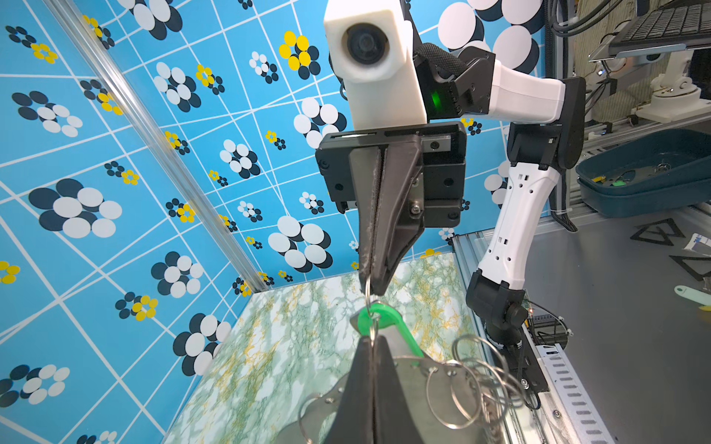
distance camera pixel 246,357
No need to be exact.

The depth is 0.66 m.

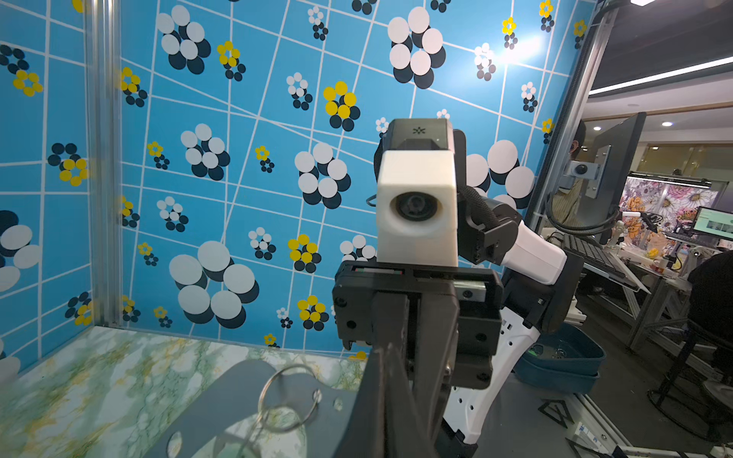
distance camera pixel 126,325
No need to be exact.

The depth is 0.67 m.

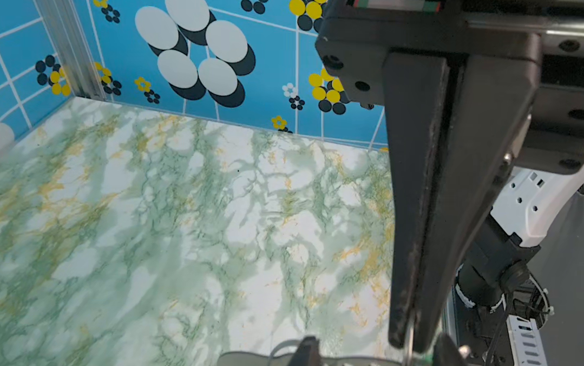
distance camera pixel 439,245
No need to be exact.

The depth is 0.09 m.

